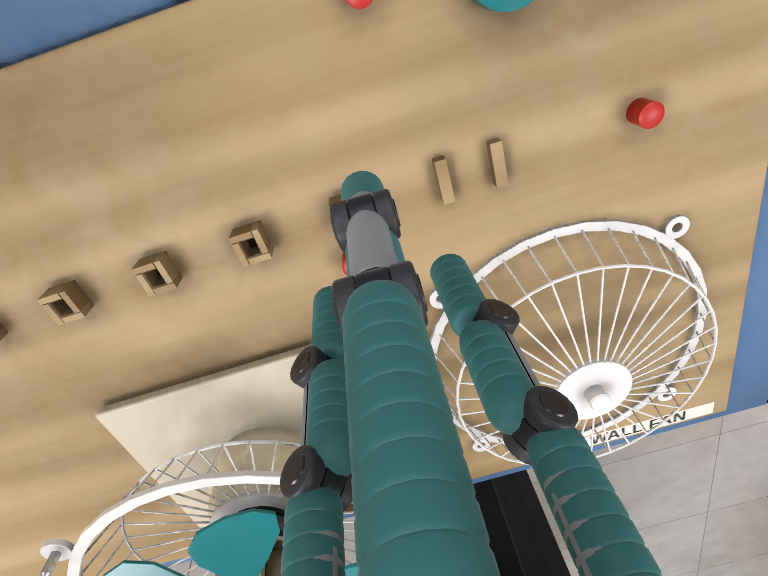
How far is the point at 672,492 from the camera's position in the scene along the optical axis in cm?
208.5

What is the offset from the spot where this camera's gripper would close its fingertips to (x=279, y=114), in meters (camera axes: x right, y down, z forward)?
(-0.062, -0.097, 0.095)

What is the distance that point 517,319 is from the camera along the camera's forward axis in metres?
0.157

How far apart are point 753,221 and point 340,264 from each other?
1.018ft

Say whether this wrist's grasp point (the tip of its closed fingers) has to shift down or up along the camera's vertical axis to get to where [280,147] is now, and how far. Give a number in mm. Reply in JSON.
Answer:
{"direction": "up", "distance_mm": 81}

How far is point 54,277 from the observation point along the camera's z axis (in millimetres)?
311

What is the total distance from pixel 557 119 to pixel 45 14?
295 millimetres

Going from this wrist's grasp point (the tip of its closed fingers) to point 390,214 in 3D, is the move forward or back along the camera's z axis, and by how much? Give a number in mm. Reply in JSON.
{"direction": "back", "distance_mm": 50}

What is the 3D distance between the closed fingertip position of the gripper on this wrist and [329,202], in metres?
0.132

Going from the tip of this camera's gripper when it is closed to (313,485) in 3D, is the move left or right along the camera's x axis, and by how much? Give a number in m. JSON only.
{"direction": "left", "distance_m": 0.019}

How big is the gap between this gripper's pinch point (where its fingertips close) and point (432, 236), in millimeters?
154

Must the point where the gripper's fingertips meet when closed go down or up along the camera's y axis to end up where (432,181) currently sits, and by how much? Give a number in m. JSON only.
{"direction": "up", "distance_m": 0.065}

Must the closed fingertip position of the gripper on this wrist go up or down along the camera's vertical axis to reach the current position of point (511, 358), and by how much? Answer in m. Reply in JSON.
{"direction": "down", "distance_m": 0.027}

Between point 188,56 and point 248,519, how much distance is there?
0.265m

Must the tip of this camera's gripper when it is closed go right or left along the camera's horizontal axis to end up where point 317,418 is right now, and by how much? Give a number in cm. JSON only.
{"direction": "left", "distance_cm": 2.0}

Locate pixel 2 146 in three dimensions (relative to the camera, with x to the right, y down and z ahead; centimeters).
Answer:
(-22.1, -8.2, 26.5)

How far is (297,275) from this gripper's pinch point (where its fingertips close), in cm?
16.5

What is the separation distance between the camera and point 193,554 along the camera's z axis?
0.264m

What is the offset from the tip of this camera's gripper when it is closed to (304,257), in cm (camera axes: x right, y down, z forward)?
(-5.6, -1.6, 14.6)

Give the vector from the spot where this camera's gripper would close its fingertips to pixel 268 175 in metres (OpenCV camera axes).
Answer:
(-0.073, -0.065, 0.113)
